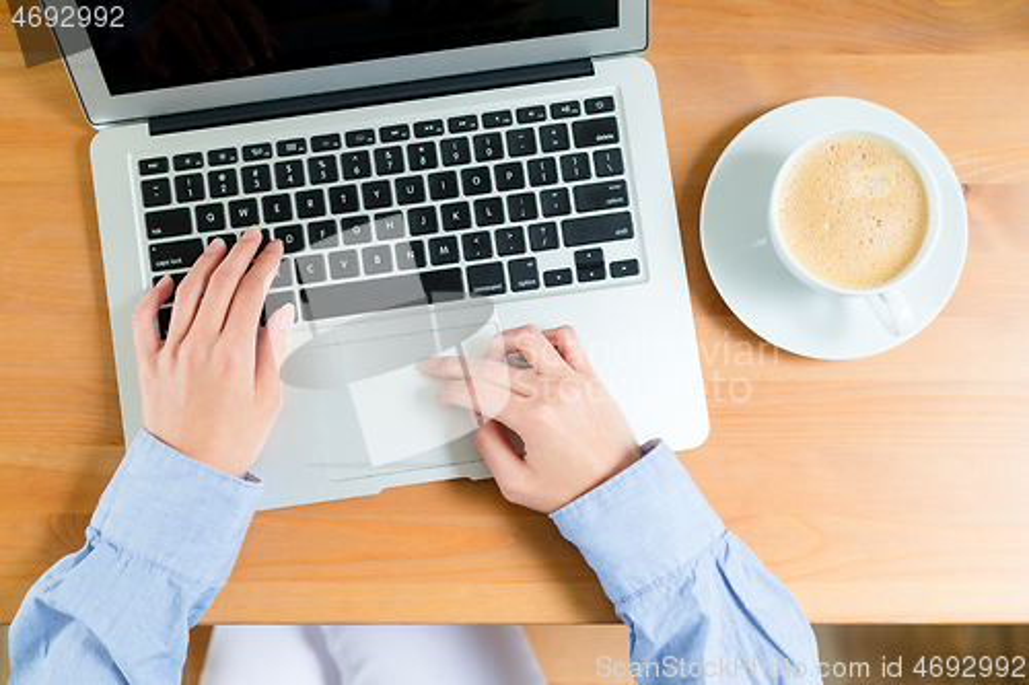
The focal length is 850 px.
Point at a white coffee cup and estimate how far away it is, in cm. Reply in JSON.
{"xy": [892, 286], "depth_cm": 43.8}
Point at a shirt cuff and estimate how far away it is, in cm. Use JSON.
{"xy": [641, 523], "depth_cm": 46.6}
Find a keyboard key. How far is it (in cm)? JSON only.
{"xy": [381, 295], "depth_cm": 48.0}
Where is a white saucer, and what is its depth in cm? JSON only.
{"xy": [762, 264], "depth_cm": 48.5}
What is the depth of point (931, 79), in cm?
51.1
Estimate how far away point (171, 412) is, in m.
0.48
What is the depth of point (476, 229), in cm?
48.1
